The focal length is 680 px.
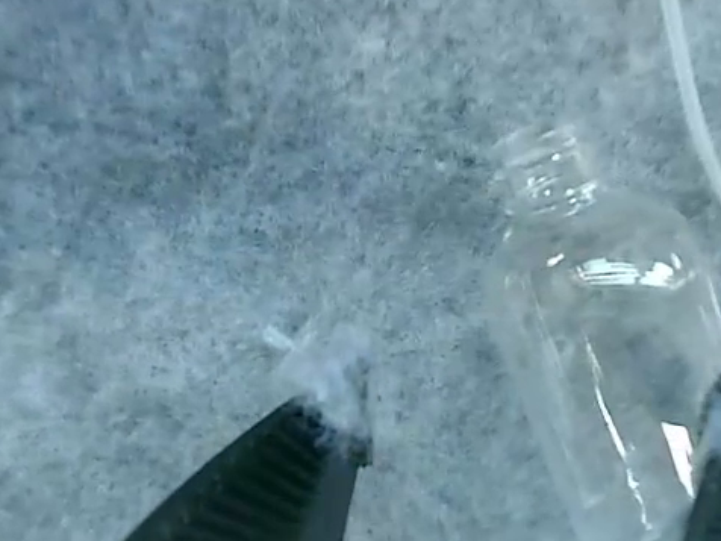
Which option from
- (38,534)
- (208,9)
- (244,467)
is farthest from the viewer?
(38,534)

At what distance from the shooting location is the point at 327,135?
0.14m

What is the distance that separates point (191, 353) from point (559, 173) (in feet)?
0.28

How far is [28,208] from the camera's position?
137 millimetres

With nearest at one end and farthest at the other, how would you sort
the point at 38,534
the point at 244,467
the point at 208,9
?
1. the point at 244,467
2. the point at 208,9
3. the point at 38,534

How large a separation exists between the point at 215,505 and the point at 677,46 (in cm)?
12.1

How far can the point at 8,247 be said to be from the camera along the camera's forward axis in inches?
5.47

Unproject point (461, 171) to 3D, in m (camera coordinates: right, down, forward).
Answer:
(0.021, -0.020, 0.140)

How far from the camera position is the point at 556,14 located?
133mm

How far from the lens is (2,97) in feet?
0.43

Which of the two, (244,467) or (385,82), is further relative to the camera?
(385,82)

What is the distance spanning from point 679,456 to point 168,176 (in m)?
0.12

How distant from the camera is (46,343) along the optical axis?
5.65 inches

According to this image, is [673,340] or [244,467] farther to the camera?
[673,340]

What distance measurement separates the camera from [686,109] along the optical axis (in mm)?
138

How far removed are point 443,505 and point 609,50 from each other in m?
0.10

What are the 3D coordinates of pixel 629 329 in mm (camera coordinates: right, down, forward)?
(57, 12, 142)

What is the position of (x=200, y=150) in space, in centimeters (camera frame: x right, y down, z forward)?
(-3.1, -2.3, 13.6)

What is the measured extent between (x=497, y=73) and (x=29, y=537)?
14.0cm

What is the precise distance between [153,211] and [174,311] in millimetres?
21

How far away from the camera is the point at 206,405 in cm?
14.9

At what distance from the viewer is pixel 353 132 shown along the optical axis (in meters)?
0.14
